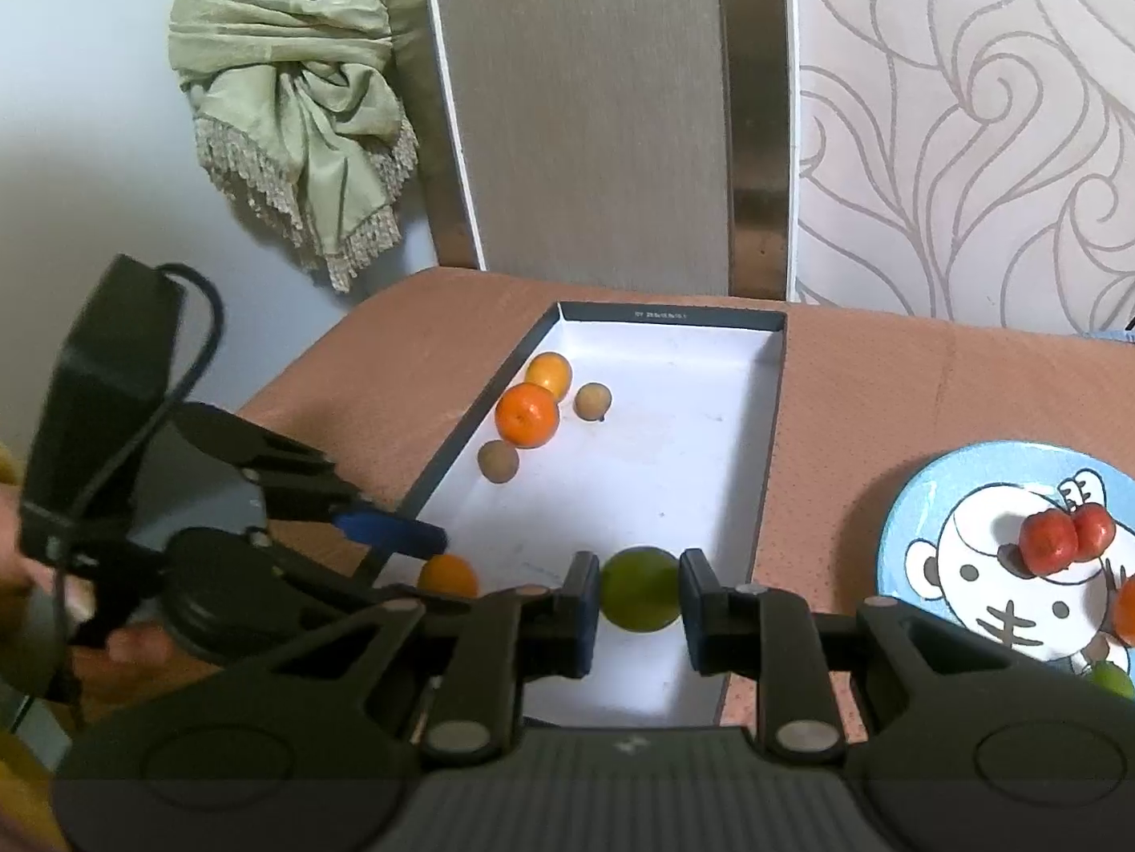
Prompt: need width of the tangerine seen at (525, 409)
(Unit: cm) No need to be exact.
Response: I'd put it at 4 centimeters.

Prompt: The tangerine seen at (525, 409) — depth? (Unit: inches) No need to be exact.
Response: 14 inches from the camera.

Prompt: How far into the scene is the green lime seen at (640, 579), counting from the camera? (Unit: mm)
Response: 143 millimeters from the camera.

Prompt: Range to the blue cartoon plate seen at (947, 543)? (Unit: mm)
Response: The blue cartoon plate seen at (947, 543) sits about 274 millimeters away.

